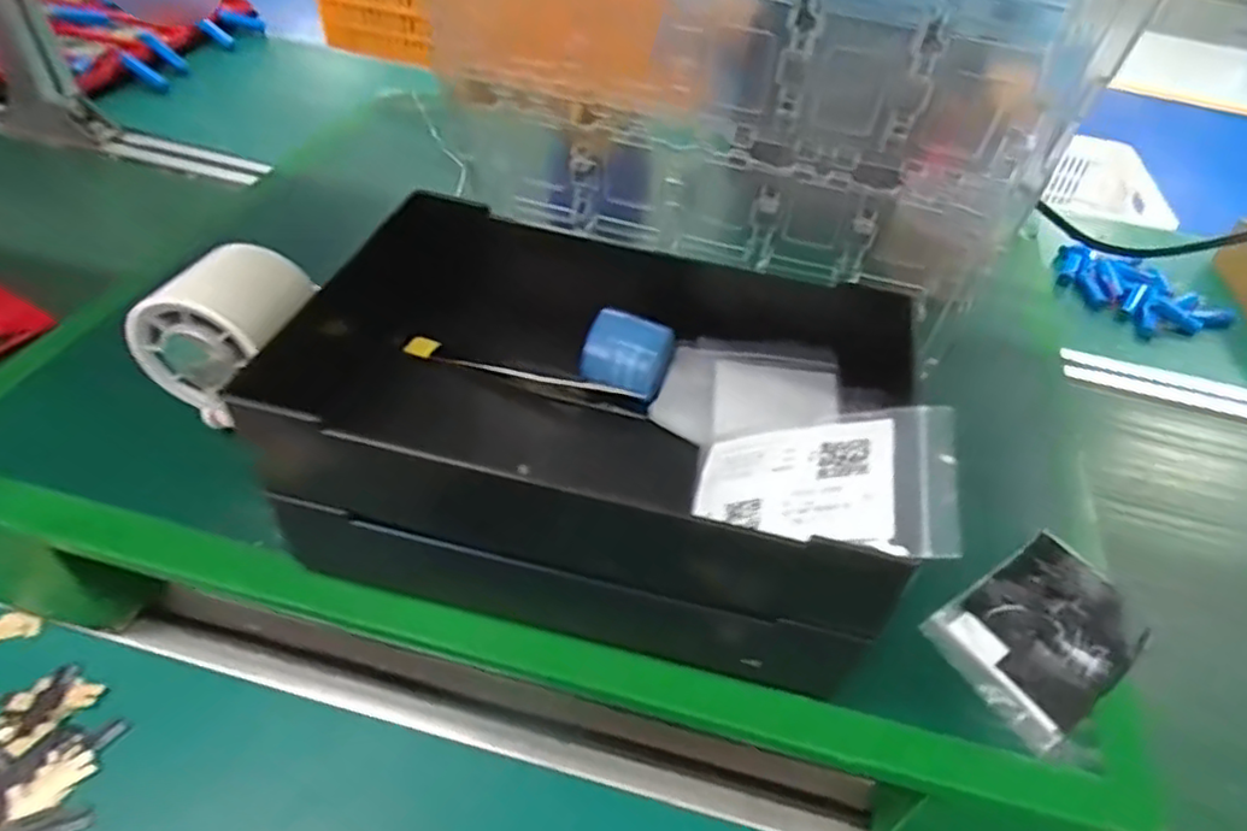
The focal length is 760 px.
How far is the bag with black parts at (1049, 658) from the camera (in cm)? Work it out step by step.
Edges: (973, 583), (1090, 714)
Actual size: about 8.5 cm
Size in the image = sqrt((1090 - 973)^2 + (714 - 583)^2) = 176 px
Depth = focal length * actual size / size in the image = 760 * 8.5 / 176 = 36.7 cm
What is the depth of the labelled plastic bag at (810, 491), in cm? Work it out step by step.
Edges: (696, 483), (957, 481)
Actual size: about 10.1 cm
Size in the image = sqrt((957 - 696)^2 + (483 - 481)^2) = 261 px
Depth = focal length * actual size / size in the image = 760 * 10.1 / 261 = 29.4 cm
